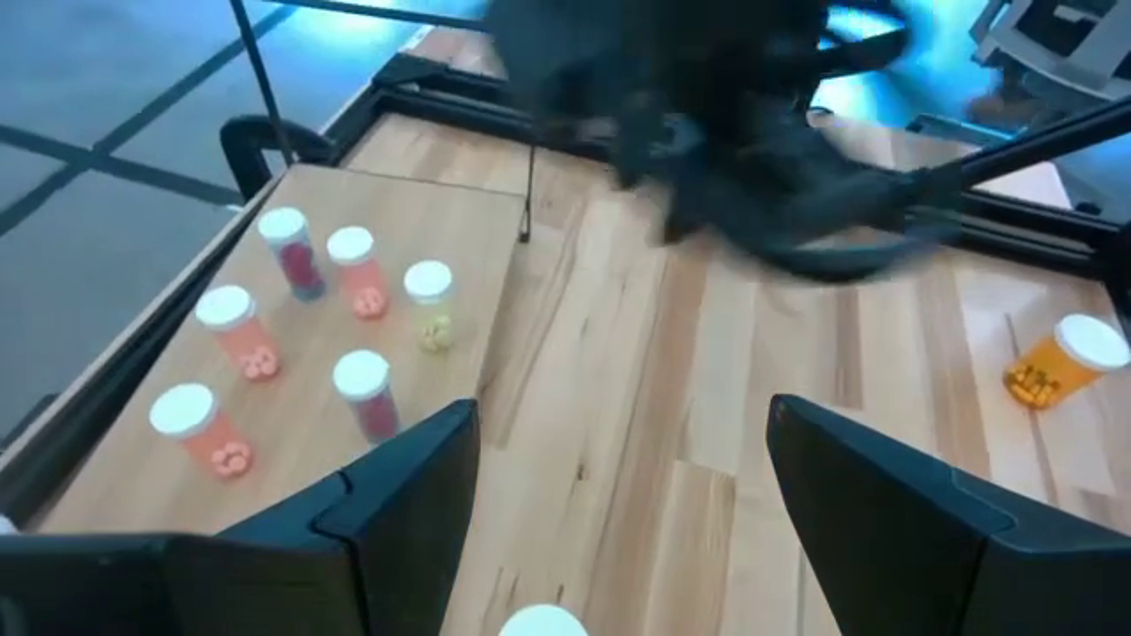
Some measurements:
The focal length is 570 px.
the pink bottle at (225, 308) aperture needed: 3 centimetres.
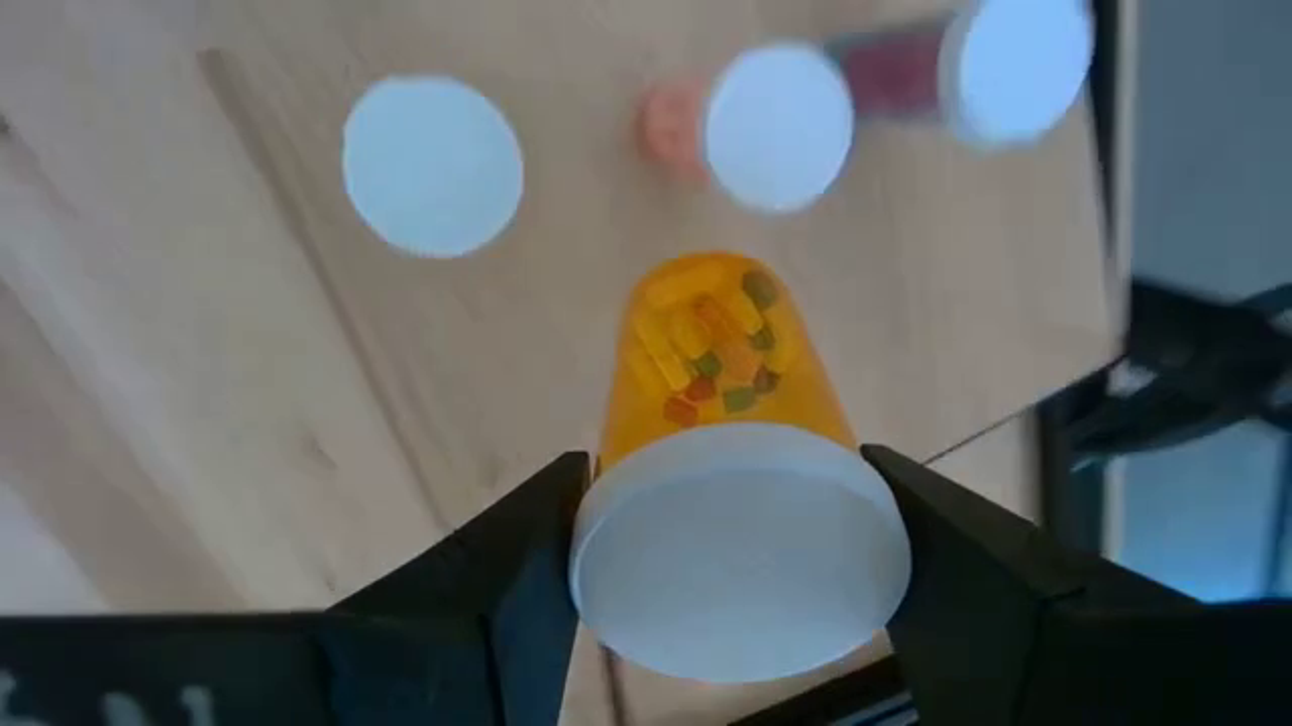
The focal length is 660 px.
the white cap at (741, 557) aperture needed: 4 centimetres.
